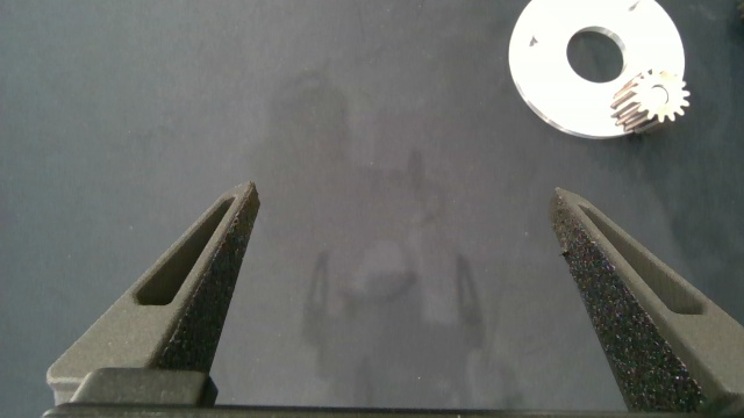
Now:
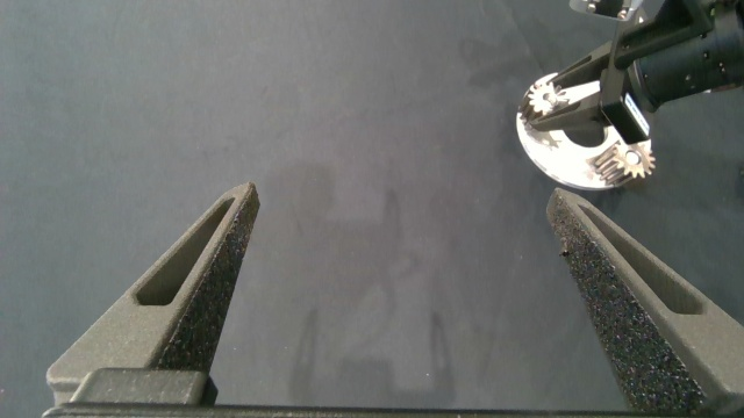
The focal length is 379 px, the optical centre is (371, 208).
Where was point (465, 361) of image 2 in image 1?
[461, 354]
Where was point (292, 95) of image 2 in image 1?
[238, 50]
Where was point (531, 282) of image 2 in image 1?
[537, 259]
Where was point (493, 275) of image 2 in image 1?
[492, 254]
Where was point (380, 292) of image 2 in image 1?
[361, 284]
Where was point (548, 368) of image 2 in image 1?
[555, 355]
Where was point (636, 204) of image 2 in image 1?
[666, 153]
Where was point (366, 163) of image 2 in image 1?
[335, 129]
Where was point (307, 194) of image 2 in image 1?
[267, 175]
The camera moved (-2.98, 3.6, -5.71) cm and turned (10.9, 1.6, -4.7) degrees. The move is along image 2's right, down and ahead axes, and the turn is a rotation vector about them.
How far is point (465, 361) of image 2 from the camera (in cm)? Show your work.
In image 1: (461, 354)
Lens distortion: small
With the camera's turn undone = (461, 354) rotated by (-10.9, -1.6, 4.7) degrees = (442, 451)
Shift in y = 451 - 361 = 90 px
Pixels from centre = 451 - 208 = 243 px
Depth = (focal length * move down - pixels from centre * move ahead) / shift = (379 * 3.6 - 243 * (-5.71)) / 90 = (1364.4 - (-1387.53)) / 90 = 2751.93 / 90 = 30.6 cm
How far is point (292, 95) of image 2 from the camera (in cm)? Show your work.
In image 1: (238, 50)
Lens distortion: small
With the camera's turn undone = (238, 50) rotated by (-10.9, -1.6, 4.7) degrees = (244, 118)
Shift in x = 244 - 292 = -48 px
Pixels from centre = 244 - 371 = -127 px
Depth = (focal length * move right - pixels from centre * move ahead) / shift = (379 * (-2.98) - (-127) * (-5.71)) / (-48) = (-1129.42 - 725.17) / (-48) = -1854.59 / (-48) = 38.6 cm
